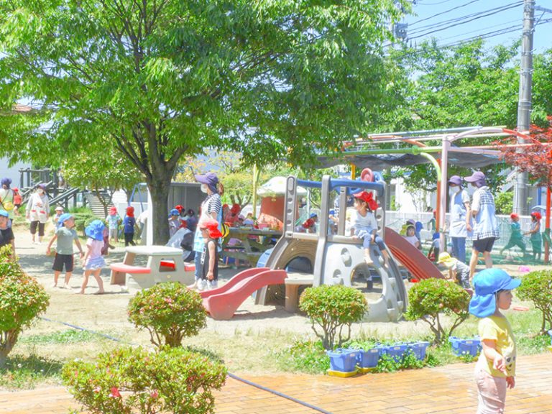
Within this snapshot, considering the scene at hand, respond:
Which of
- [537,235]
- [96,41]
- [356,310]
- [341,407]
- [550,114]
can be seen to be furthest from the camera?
[550,114]

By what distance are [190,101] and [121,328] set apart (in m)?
7.19

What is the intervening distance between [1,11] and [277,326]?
9.85 m

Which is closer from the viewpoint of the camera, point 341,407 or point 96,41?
point 341,407

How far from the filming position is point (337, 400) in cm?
639

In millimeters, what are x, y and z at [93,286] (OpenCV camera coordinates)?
(-3126, 1357, 13578)

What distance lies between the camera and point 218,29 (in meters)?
15.4

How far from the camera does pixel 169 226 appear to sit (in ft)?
63.2

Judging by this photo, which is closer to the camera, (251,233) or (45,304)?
(45,304)

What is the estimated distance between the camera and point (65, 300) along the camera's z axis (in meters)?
11.8

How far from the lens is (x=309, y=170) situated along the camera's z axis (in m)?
18.7

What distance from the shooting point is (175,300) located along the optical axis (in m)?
7.41

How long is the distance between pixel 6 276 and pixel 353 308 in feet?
10.8

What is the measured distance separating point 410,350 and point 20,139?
452 inches

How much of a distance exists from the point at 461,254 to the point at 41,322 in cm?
781

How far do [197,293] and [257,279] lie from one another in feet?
9.29

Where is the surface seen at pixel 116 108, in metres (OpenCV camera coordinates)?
(-3.23, -2.00, 16.05)

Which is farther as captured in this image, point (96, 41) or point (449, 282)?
point (96, 41)

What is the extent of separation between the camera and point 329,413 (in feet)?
19.4

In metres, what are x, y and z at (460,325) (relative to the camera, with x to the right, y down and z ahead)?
(2.27, 1.47, 9.80)

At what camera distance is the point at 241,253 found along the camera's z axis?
623 inches

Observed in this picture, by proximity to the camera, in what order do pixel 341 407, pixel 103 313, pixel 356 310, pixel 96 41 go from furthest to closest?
pixel 96 41, pixel 103 313, pixel 356 310, pixel 341 407

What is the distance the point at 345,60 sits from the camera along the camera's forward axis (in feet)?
50.6
